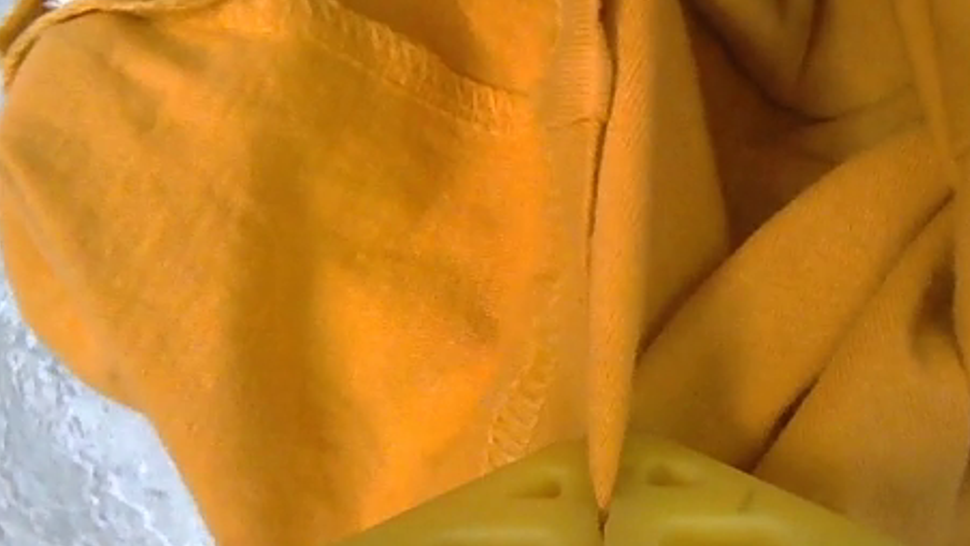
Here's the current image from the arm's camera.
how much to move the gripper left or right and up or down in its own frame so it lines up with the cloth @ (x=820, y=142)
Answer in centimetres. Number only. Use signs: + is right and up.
[3.1, 2.4]
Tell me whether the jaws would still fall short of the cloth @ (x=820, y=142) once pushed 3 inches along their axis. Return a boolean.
False
